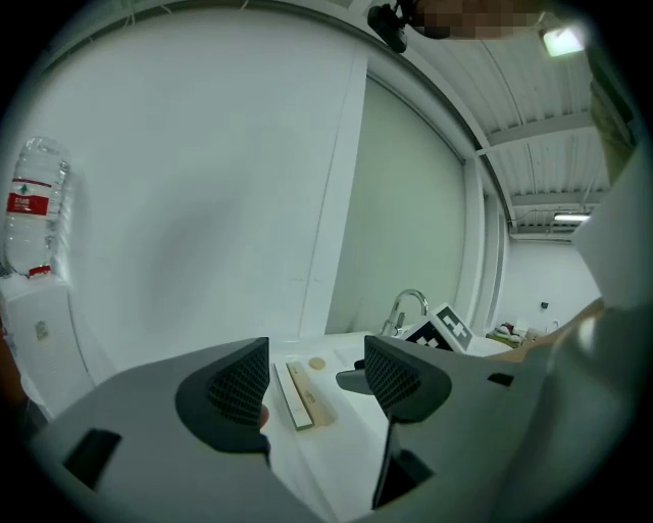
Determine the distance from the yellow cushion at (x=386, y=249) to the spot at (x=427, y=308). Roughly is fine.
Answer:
This photo doesn't show any yellow cushion.
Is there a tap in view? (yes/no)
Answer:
Yes
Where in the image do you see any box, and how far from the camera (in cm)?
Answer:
(x=303, y=393), 29 centimeters
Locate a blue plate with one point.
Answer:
I'd need a view that shows the blue plate, and this one doesn't.
